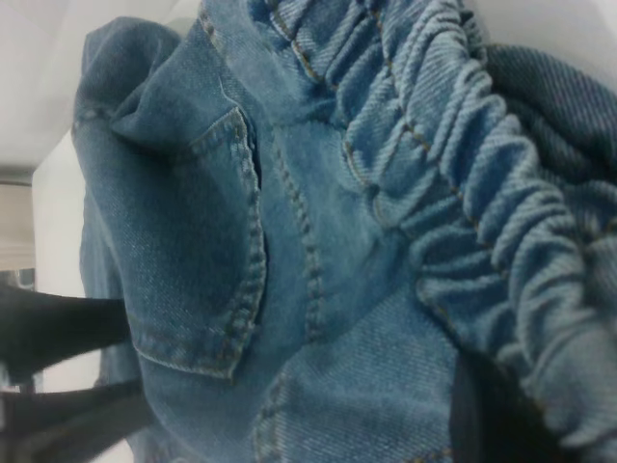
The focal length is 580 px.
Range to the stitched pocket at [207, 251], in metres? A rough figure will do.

Depth: 0.24 m.

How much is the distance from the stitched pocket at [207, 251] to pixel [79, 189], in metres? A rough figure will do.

About 0.39 m apart.

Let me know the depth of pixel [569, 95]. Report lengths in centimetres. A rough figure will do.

Close to 13 cm.

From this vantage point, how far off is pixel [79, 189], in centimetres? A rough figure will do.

Somewhere near 58 cm.

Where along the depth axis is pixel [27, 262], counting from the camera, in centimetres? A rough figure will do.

Roughly 101 cm.

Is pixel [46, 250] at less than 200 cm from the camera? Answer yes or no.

yes

